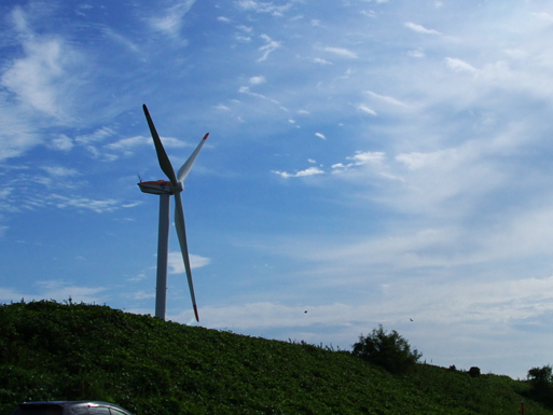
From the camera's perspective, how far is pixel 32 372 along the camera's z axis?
104 ft

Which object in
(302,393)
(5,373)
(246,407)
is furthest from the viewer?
(302,393)

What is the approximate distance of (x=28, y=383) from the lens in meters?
30.3

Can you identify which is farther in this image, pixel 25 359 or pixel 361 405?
pixel 361 405

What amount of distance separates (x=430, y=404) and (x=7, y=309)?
2848 centimetres

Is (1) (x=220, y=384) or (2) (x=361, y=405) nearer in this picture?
(1) (x=220, y=384)

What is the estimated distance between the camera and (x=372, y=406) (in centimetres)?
4725

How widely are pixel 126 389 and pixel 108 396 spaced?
1.99 meters

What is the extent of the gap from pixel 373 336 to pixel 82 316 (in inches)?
1109

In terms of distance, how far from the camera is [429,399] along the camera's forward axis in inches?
2219

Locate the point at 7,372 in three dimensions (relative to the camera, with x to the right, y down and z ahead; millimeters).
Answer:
(-9843, 6082, 31043)

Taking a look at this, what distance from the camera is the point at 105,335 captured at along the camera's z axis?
40888mm

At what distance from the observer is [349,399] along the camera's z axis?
47423 millimetres

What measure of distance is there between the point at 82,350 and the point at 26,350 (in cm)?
296

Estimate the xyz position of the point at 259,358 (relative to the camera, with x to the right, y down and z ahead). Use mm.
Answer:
(-948, 9151, 49051)

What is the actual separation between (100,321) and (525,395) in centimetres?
4943

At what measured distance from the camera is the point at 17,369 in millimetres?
31683

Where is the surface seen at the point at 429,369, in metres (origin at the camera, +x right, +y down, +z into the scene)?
(13.24, 13.97, 68.07)

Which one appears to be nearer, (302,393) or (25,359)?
(25,359)

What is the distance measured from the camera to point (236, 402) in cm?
3771

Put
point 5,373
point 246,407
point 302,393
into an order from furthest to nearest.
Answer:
point 302,393, point 246,407, point 5,373

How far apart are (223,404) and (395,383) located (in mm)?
23605

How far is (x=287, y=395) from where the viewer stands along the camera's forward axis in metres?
42.8
